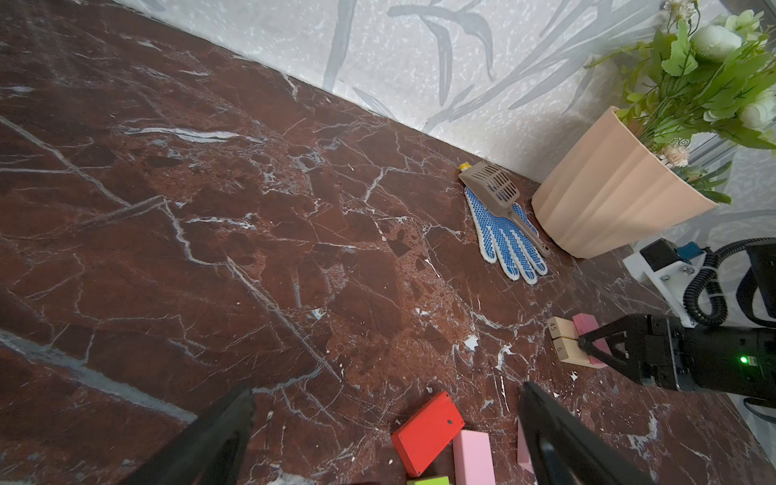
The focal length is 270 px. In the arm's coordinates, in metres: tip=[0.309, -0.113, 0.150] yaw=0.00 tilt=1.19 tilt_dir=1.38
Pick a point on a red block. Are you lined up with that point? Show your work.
Red block: at (427, 433)
Where the gripper would land if lowered straight down: (299, 440)
Gap right in the image: about 0.097 m
Gap up in the image: about 0.005 m
Image right, in the arm's axes = (cos(yaw), sin(yaw)) = (cos(0.00), sin(0.00)) = (1.000, 0.000)
Image up, in the arm's axes = (-sin(yaw), cos(yaw)) = (0.000, 1.000)
Move = gap right * image right + gap up * image up = 0.097 * (1.000, 0.000) + 0.005 * (0.000, 1.000) = (0.097, 0.005) m
Target = tip + move = (0.309, -0.113) + (0.097, 0.005) = (0.406, -0.108) m
Length of the move = sqrt(0.097^2 + 0.005^2) = 0.097 m
Lined up (within 0.02 m)? 0.097 >= 0.02, so no
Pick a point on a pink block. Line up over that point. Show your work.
Pink block: at (473, 457)
Where the gripper would land if lowered straight down: (299, 440)
Gap right in the image: about 0.139 m
Gap up in the image: about -0.009 m
Image right, in the arm's axes = (cos(yaw), sin(yaw)) = (cos(0.00), sin(0.00)) = (1.000, 0.000)
Image up, in the arm's axes = (-sin(yaw), cos(yaw)) = (0.000, 1.000)
Move = gap right * image right + gap up * image up = 0.139 * (1.000, 0.000) + (-0.009) * (0.000, 1.000) = (0.139, -0.009) m
Target = tip + move = (0.309, -0.113) + (0.139, -0.009) = (0.448, -0.122) m
Length of the move = sqrt(0.139^2 + (-0.009)^2) = 0.139 m
Lined up before moving (within 0.02 m)? 0.139 >= 0.02, so no
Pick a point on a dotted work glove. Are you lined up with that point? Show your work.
Dotted work glove: at (505, 245)
Where the gripper would land if lowered straight down: (299, 440)
Gap right in the image: about 0.266 m
Gap up in the image: about 0.239 m
Image right, in the arm's axes = (cos(yaw), sin(yaw)) = (cos(0.00), sin(0.00)) = (1.000, 0.000)
Image up, in the arm's axes = (-sin(yaw), cos(yaw)) = (0.000, 1.000)
Move = gap right * image right + gap up * image up = 0.266 * (1.000, 0.000) + 0.239 * (0.000, 1.000) = (0.266, 0.239) m
Target = tip + move = (0.309, -0.113) + (0.266, 0.239) = (0.575, 0.126) m
Length of the move = sqrt(0.266^2 + 0.239^2) = 0.358 m
Lined up (within 0.02 m)? 0.358 >= 0.02, so no
